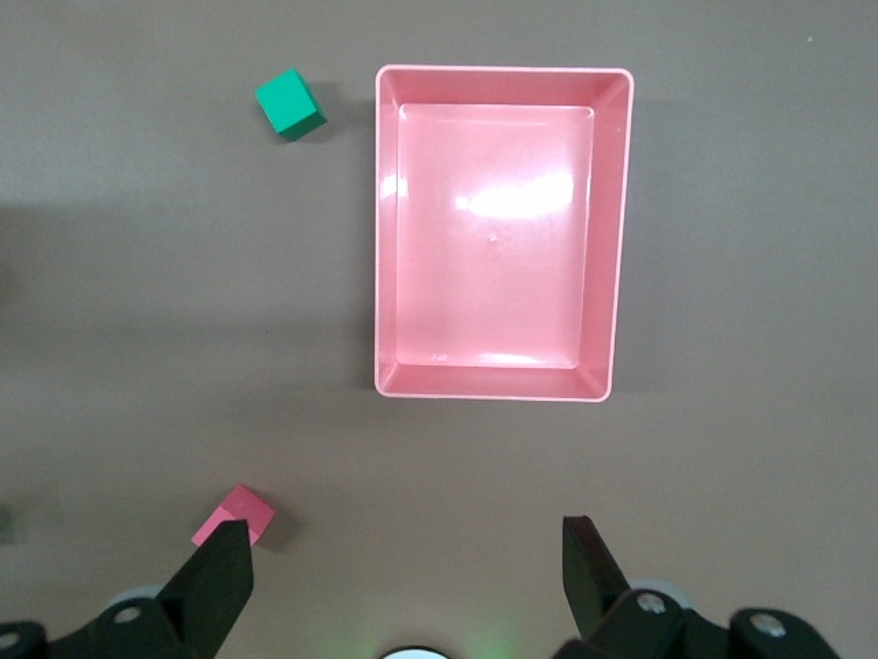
estimated width of the pink tray located at (390, 247) ... 24.6 cm
object width the green cube located at (291, 103) ... 5.3 cm
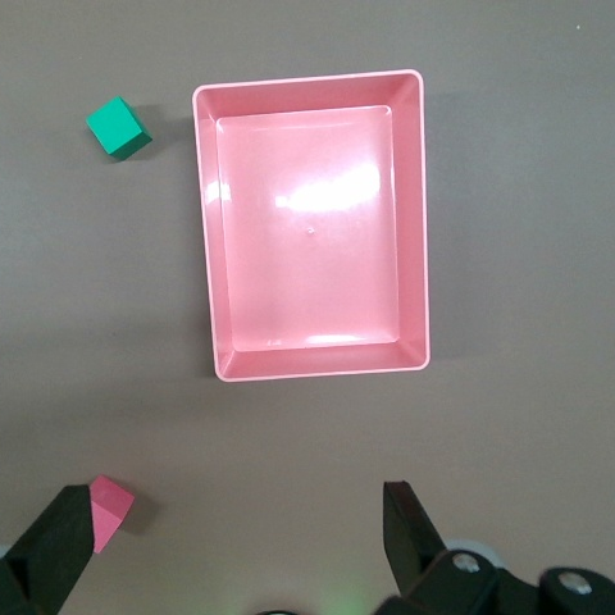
estimated width of the tray located at (310, 364) ... 24.8 cm
